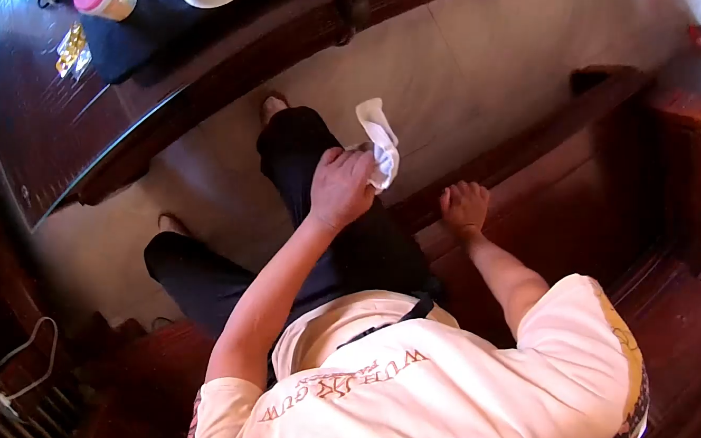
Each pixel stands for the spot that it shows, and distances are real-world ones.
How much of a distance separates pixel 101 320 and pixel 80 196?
956 millimetres

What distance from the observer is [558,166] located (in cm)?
64.4

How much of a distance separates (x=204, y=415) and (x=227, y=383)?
46mm

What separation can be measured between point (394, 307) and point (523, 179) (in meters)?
0.43

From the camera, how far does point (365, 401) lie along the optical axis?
21.5 cm

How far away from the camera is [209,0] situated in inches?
11.80

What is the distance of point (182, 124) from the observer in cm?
60.8

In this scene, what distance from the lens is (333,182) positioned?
44.3cm

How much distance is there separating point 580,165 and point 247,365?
81.4 cm

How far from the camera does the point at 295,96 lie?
0.96 m

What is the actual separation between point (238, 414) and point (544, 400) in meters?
0.26

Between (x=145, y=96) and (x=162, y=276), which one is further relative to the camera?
(x=162, y=276)

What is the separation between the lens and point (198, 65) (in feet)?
1.23

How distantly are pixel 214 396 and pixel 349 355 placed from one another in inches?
5.86

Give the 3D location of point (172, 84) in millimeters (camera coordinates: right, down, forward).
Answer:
(-249, -182, 374)

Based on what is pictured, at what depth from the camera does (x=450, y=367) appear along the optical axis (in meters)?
0.22

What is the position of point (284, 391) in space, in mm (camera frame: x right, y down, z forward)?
(-65, 169, 283)

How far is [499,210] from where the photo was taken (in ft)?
2.15

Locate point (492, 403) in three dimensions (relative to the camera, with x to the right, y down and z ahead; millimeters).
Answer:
(90, 120, 170)
